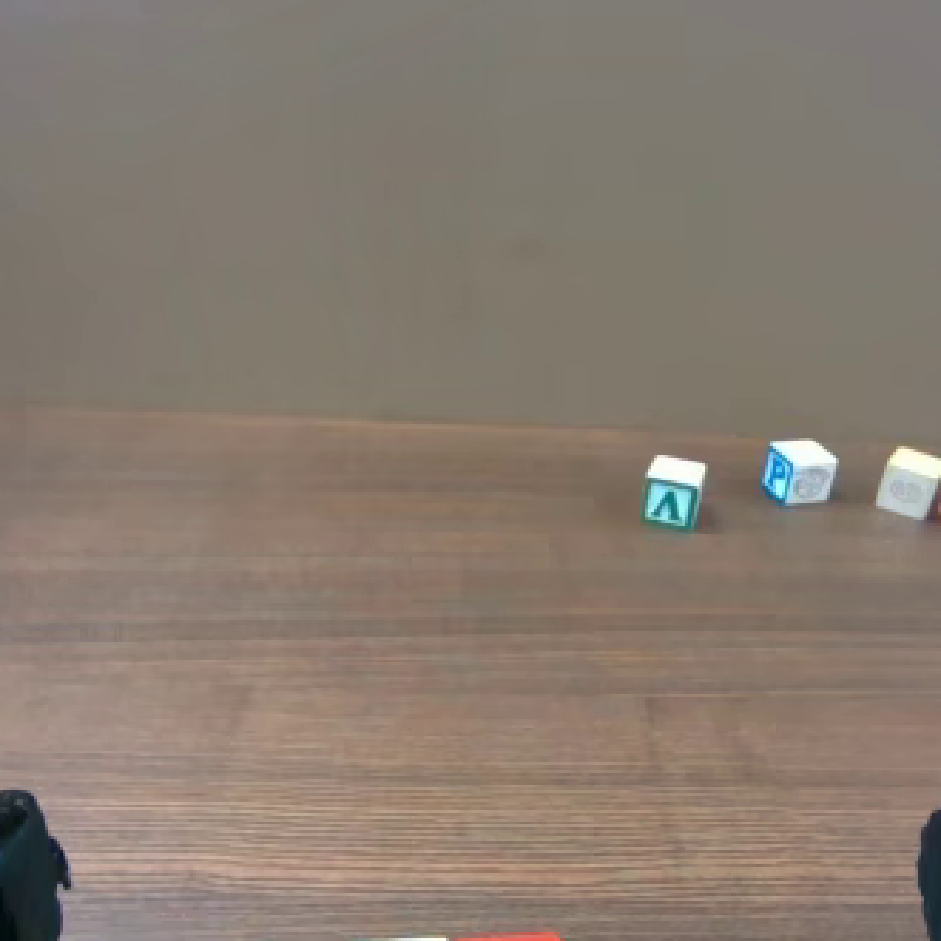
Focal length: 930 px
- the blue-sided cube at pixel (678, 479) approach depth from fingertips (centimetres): 38.8
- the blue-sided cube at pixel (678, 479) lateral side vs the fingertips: right
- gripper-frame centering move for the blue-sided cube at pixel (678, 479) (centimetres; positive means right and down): [9.4, 13.2]
